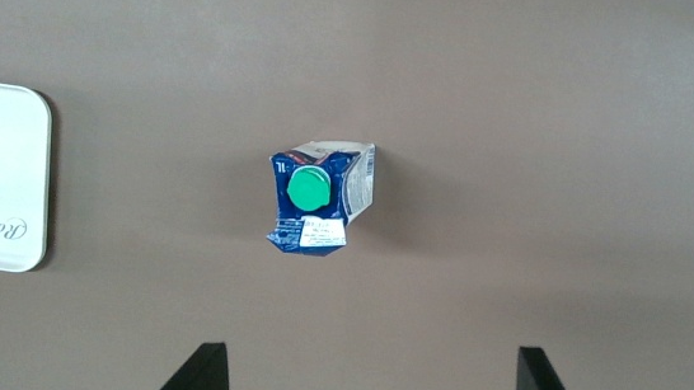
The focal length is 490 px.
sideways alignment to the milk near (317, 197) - 56 millimeters left
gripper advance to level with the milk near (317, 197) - 206 millimeters
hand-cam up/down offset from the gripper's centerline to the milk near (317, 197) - 23 millimeters up
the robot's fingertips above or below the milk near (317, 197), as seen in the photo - below
